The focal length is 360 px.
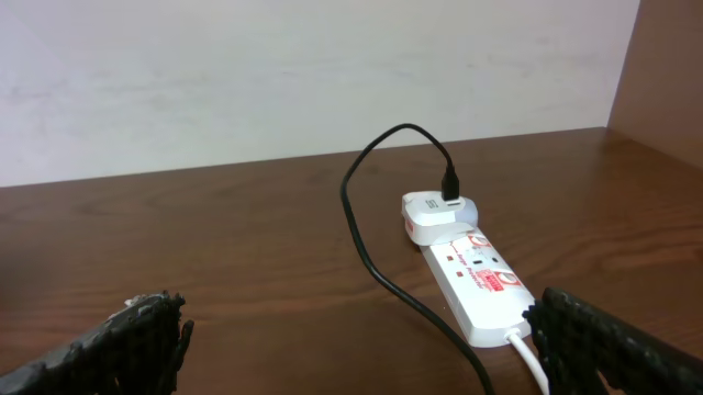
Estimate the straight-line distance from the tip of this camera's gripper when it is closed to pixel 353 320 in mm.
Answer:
231

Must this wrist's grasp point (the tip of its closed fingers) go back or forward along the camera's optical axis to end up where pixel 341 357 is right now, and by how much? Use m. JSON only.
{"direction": "forward", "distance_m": 0.187}

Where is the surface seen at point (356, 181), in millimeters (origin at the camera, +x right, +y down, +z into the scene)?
(13, -22, 544)

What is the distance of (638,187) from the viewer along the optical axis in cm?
48.5

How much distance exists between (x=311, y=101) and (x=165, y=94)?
0.744ft

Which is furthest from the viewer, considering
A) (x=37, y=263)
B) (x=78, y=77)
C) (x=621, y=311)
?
(x=78, y=77)

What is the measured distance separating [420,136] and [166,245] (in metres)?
0.445

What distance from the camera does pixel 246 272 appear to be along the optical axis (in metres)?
0.377

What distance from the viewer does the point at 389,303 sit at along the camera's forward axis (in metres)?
0.329

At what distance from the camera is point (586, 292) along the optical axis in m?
0.328

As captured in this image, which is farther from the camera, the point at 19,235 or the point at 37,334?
the point at 19,235

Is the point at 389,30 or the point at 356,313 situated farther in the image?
the point at 389,30

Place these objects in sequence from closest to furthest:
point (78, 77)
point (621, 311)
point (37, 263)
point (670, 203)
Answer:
point (621, 311) < point (37, 263) < point (670, 203) < point (78, 77)

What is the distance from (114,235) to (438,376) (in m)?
0.421

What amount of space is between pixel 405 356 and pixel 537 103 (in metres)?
0.554

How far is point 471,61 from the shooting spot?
59.0 cm

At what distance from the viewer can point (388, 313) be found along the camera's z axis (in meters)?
0.318

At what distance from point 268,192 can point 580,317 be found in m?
0.483

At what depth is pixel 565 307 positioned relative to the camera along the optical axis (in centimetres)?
8.2

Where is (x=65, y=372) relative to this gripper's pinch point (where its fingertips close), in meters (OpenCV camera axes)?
(-0.049, -0.004, -0.033)

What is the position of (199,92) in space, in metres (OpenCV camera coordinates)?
(-0.233, -0.162, 0.556)

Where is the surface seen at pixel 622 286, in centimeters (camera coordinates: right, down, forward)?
(25.7, 8.6, 33.1)

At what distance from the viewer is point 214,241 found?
42.8 cm

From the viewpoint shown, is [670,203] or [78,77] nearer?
[670,203]

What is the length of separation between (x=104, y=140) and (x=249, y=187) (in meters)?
0.256

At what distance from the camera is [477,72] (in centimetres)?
60.0

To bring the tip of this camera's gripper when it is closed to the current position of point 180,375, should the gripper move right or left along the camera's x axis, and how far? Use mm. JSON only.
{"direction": "left", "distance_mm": 131}
